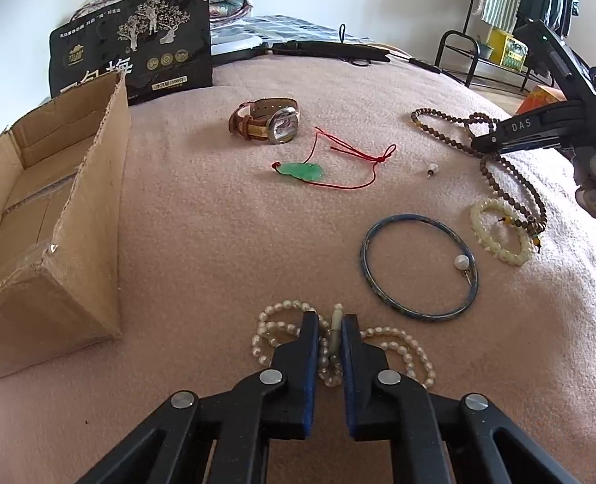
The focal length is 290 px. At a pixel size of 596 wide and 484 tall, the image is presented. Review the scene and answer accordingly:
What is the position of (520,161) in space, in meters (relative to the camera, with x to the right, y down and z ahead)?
(0.248, -0.095, 0.241)

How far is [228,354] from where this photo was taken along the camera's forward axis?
0.11 meters

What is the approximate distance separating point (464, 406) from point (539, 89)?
1.80 meters

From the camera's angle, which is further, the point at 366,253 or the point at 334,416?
the point at 366,253

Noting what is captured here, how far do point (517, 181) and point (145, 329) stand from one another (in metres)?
0.31

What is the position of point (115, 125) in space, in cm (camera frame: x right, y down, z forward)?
(-13.1, -8.2, 16.0)

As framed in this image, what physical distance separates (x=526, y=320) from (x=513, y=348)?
23 millimetres

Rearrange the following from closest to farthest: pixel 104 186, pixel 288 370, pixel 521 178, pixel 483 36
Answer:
pixel 288 370
pixel 104 186
pixel 521 178
pixel 483 36

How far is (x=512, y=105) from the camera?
57.14 inches

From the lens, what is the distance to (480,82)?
5.377ft

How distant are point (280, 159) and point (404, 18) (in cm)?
205.2

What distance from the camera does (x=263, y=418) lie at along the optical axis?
6.3 centimetres

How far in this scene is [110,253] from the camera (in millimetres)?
126

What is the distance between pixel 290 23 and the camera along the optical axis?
926 millimetres

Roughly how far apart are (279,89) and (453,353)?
31.6 cm

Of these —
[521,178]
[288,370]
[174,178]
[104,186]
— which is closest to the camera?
[288,370]

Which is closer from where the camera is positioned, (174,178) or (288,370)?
(288,370)

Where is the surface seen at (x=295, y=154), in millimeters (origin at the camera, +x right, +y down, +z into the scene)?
(-2, -66, 208)

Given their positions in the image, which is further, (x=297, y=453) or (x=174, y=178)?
(x=174, y=178)

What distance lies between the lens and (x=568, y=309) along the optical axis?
12.4 centimetres

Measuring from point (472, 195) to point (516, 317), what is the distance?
105 mm

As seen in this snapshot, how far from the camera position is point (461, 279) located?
0.14 m

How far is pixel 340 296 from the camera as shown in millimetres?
133
